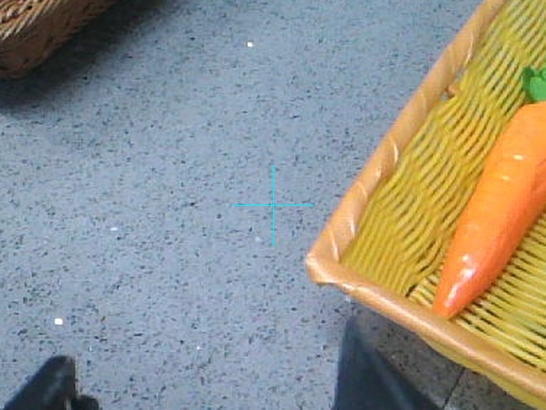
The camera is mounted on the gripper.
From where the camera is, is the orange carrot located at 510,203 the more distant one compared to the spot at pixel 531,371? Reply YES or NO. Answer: YES
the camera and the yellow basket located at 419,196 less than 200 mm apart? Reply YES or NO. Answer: NO
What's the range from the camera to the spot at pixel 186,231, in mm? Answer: The spot at pixel 186,231 sits about 389 mm away.
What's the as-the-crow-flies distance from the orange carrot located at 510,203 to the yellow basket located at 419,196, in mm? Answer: About 44 mm.
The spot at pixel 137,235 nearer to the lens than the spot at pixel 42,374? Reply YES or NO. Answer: NO
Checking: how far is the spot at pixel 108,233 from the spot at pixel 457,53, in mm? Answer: Looks like 211 mm.
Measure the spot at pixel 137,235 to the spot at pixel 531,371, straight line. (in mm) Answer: Close to 209 mm.
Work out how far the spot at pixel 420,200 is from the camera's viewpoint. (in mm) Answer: I'd estimate 354 mm.
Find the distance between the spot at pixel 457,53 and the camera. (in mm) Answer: Approximately 391 mm.
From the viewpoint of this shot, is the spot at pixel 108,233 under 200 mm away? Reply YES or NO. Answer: NO
